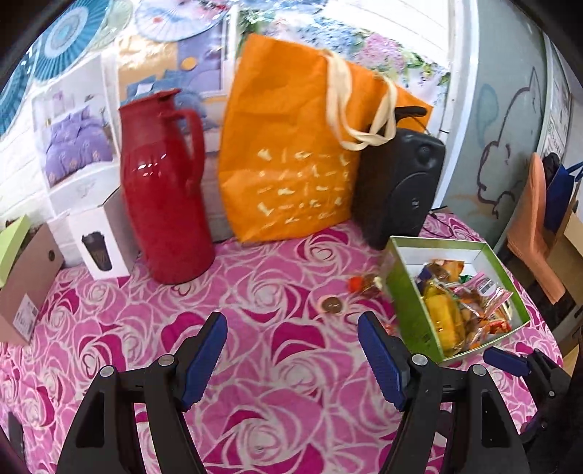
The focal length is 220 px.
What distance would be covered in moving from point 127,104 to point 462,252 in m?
0.624

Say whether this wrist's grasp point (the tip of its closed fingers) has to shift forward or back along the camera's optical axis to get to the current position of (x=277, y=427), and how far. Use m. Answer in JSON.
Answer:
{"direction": "forward", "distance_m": 0.062}

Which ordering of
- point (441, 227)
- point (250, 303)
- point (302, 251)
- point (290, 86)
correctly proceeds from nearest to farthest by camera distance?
point (290, 86), point (250, 303), point (302, 251), point (441, 227)

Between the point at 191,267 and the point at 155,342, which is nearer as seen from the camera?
the point at 155,342

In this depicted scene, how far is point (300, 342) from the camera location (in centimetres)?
27.5

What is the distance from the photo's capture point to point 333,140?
32.2 centimetres

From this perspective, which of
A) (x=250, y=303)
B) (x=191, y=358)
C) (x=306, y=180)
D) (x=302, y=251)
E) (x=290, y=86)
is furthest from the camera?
(x=302, y=251)

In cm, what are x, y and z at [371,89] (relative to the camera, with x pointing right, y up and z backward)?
(13.4, 28.6, -28.9)

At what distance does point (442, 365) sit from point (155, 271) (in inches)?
17.46

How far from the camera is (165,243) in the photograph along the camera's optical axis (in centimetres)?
30.0

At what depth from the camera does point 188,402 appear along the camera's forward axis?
60mm

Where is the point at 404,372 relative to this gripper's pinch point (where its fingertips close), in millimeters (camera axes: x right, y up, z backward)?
(40, -7, 65)

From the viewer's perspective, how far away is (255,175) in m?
0.306

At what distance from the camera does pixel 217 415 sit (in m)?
0.194

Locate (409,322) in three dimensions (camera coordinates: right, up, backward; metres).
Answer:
(0.161, -0.091, -0.272)

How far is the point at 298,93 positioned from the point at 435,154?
24.0 centimetres

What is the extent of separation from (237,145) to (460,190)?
0.683 m

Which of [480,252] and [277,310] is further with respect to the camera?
[480,252]

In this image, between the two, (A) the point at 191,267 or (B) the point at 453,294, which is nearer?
(B) the point at 453,294

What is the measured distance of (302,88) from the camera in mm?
241

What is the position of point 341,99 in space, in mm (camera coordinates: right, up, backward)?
(68, 218, -253)

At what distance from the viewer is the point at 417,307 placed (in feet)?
0.834

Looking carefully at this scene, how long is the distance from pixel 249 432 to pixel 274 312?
0.167m

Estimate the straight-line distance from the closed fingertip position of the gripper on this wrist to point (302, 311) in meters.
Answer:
0.185

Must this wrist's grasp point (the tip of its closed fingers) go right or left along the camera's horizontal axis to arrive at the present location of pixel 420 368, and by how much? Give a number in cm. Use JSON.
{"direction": "right", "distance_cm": 4.8}

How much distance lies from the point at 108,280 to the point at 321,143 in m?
0.448

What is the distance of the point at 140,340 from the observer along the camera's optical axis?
0.243 meters
